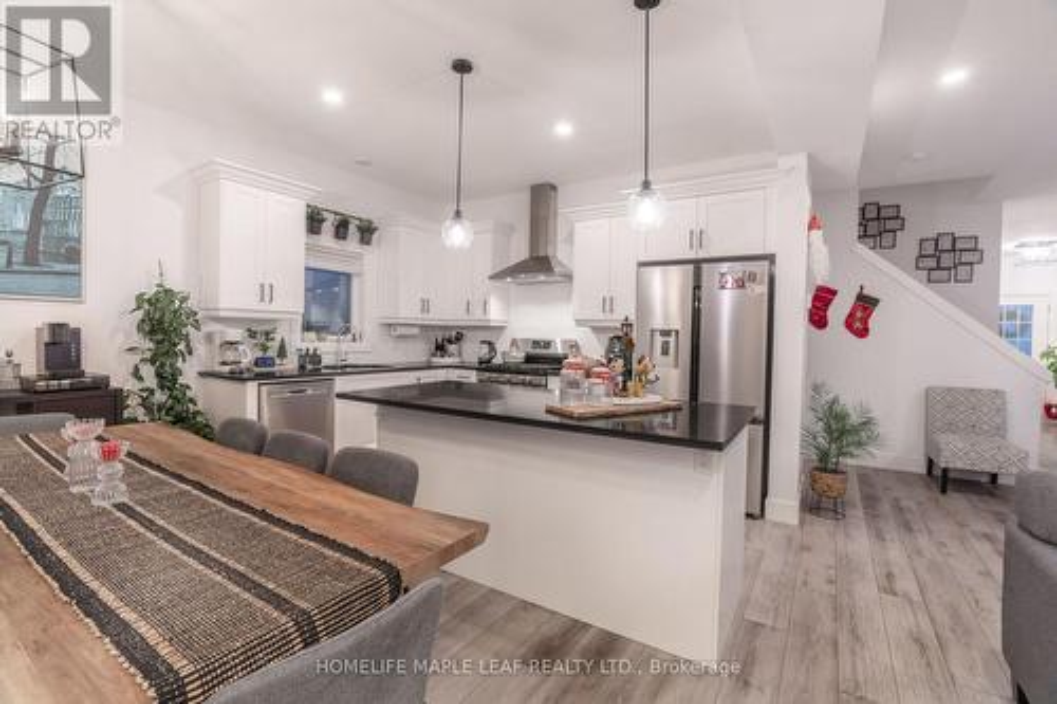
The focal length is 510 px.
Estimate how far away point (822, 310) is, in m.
4.293
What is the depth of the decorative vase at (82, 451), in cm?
153.1
